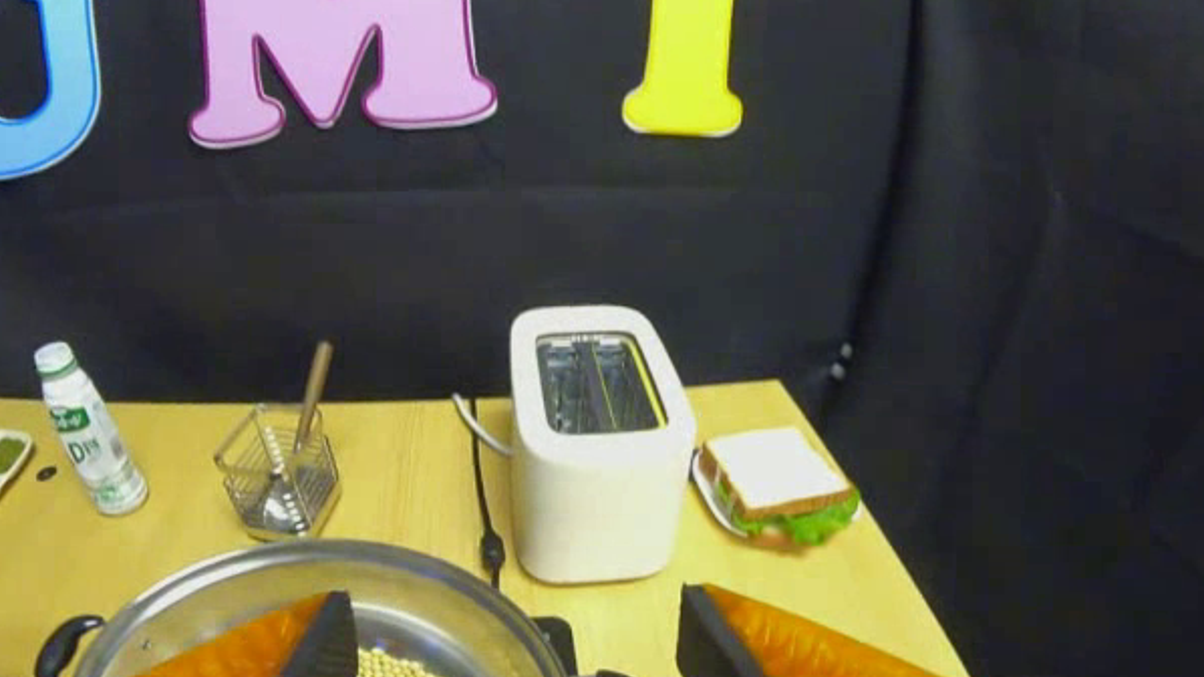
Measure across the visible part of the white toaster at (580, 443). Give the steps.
Actual size ≈ 12.5 cm
Edge pixels: (513, 445), (695, 441)
Size in the image = sqrt((695 - 513)^2 + (445 - 441)^2) = 182 px
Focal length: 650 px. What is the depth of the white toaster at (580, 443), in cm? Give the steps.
Depth = focal length * actual size / size in the image = 650 * 12.5 / 182 = 44.6 cm
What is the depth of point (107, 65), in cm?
63.7
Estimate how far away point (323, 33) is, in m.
0.67
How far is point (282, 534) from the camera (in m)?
0.54
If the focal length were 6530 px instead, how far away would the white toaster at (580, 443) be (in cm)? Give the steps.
Depth = focal length * actual size / size in the image = 6530 * 12.5 / 182 = 448.5 cm
